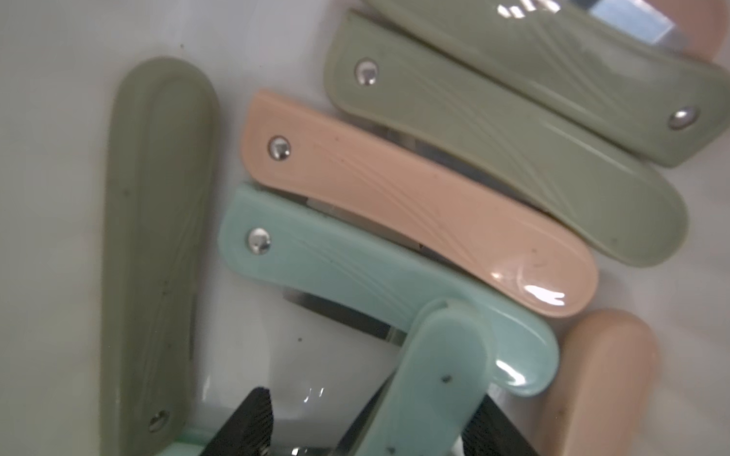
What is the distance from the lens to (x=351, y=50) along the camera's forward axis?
0.072m

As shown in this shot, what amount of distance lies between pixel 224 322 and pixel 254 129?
0.171 ft

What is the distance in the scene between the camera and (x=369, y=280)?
83 millimetres

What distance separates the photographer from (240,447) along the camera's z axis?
2.88 inches

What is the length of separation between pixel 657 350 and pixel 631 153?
0.165ft

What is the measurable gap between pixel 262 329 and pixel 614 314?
0.313ft

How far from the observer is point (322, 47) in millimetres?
80

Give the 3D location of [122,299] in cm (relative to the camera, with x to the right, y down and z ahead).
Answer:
(-5.6, 1.6, 7.4)

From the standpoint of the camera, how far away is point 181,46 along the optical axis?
3.04 inches

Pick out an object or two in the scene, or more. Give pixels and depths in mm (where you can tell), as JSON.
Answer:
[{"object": "teal knife", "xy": [425, 401]}, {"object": "green knife", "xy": [157, 250], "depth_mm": 78}]

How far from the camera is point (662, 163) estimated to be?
0.257 ft

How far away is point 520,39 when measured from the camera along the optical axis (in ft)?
0.225

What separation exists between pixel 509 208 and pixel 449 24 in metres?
0.041

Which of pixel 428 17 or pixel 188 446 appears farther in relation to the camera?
pixel 188 446

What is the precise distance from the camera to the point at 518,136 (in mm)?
75

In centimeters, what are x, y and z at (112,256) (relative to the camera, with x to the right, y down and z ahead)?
(-5.7, 0.6, 7.2)

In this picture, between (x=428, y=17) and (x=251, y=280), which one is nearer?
(x=428, y=17)
